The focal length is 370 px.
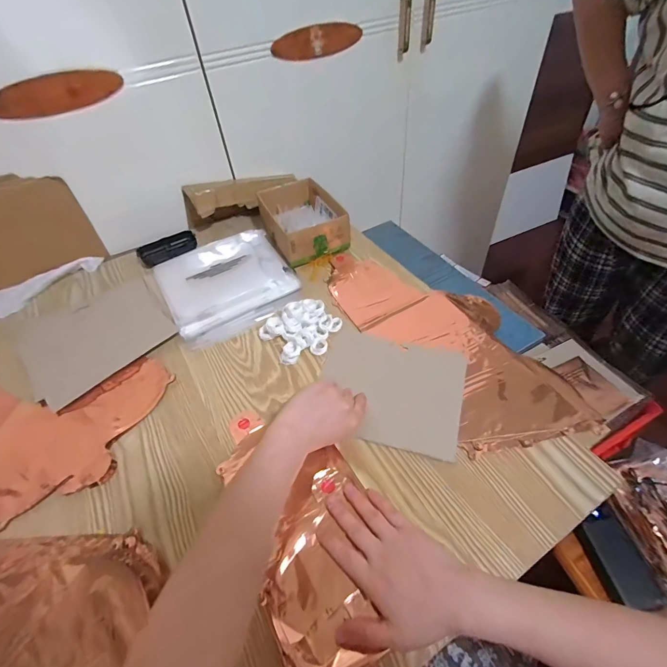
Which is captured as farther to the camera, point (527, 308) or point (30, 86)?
point (527, 308)

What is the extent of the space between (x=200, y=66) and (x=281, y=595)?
2.656ft

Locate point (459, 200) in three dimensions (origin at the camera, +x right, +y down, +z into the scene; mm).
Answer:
(463, -490, 1354)

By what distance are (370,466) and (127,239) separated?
2.201 ft

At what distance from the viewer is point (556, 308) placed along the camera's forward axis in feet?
3.354

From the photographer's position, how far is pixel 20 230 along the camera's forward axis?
2.179ft

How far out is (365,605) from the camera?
1.132ft

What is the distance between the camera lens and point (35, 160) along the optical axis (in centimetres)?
62.1

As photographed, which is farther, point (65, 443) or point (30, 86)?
point (30, 86)

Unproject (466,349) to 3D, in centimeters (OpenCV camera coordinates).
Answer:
(19.3, 2.3, 53.5)

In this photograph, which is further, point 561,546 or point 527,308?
point 527,308

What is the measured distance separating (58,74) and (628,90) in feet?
3.242

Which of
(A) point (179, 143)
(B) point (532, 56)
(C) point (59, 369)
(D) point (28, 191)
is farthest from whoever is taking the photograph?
(B) point (532, 56)

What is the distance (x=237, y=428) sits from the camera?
0.481m

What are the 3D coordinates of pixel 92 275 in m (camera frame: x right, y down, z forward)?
(-0.467, -0.112, 0.729)

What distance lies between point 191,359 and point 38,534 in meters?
0.259

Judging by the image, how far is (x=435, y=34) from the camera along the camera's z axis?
1.059 metres

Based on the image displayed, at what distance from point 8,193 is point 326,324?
57.7cm

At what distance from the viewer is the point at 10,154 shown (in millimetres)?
601

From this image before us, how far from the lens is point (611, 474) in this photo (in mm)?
410

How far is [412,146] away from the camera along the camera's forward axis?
1315 mm

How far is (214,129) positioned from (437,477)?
0.742 meters

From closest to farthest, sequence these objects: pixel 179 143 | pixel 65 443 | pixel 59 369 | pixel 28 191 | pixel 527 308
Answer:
pixel 65 443 < pixel 59 369 < pixel 28 191 < pixel 179 143 < pixel 527 308
